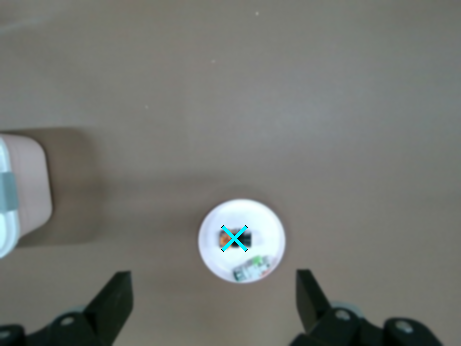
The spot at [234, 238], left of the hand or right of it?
Hmm, right.

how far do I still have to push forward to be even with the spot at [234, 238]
0.41 m along the approach axis.

